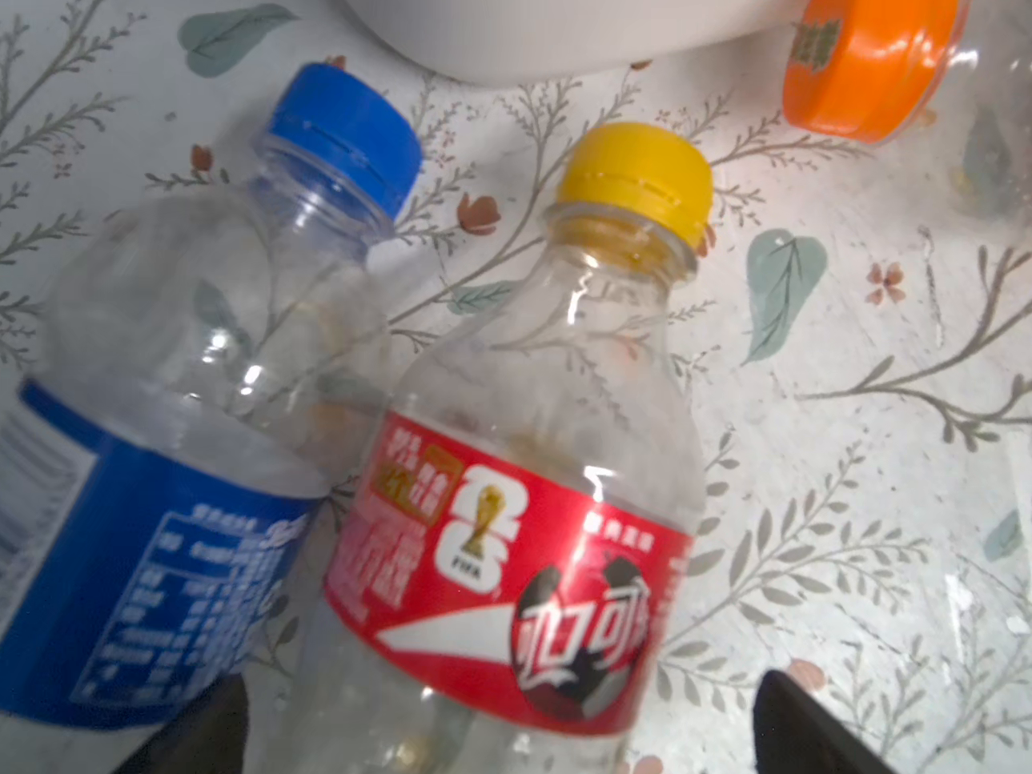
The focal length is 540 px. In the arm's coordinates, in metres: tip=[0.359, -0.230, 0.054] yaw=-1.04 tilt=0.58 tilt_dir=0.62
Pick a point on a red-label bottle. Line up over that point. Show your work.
Red-label bottle: pixel (520, 550)
Going straight down, the gripper lands at: (502, 637)
Offset right in the picture: about 0.005 m
Offset up in the picture: about 0.028 m
Picture right, in the arm's axes = (cos(yaw), sin(yaw)) = (cos(-1.04), sin(-1.04)) = (0.506, -0.862)
Picture up, in the arm's axes = (-sin(yaw), cos(yaw)) = (0.862, 0.506)
Move = offset right * picture right + offset up * picture up = 0.005 * (0.506, -0.862) + 0.028 * (0.862, 0.506) = (0.027, 0.010) m
New position = tip + move = (0.359, -0.230) + (0.027, 0.010) = (0.386, -0.220) m
Length of the move = sqrt(0.027^2 + 0.010^2) = 0.029 m
Already lined up (within 0.02 m)? 0.029 >= 0.02, so no
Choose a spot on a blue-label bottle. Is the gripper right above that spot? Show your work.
Blue-label bottle: pixel (119, 515)
Going straight down, the gripper lands at: (502, 637)
Offset right in the picture: about -0.055 m
Offset up in the picture: about 0.032 m
Picture right, in the arm's axes = (cos(yaw), sin(yaw)) = (cos(-1.04), sin(-1.04)) = (0.506, -0.862)
Picture up, in the arm's axes = (-sin(yaw), cos(yaw)) = (0.862, 0.506)
Move = offset right * picture right + offset up * picture up = -0.055 * (0.506, -0.862) + 0.032 * (0.862, 0.506) = (0.000, 0.064) m
New position = tip + move = (0.359, -0.230) + (0.000, 0.064) = (0.359, -0.166) m
Length of the move = sqrt(0.000^2 + 0.064^2) = 0.064 m
Lined up (within 0.02 m)? 0.064 >= 0.02, so no
